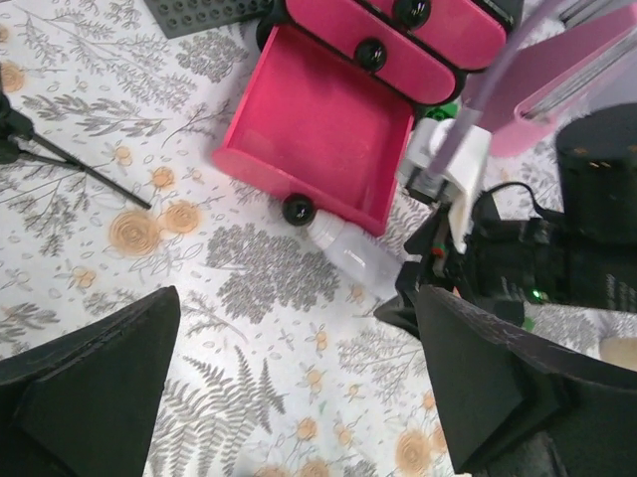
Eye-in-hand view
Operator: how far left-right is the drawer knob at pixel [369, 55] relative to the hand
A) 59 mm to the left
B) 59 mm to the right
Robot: B
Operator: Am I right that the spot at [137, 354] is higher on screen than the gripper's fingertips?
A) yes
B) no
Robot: B
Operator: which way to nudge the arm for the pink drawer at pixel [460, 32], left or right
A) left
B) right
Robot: B
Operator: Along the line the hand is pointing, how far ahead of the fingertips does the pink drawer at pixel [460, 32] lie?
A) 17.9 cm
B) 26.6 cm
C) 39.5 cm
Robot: B
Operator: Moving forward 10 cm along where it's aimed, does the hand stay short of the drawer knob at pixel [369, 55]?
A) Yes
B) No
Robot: A
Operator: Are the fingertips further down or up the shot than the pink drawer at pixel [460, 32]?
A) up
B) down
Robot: B
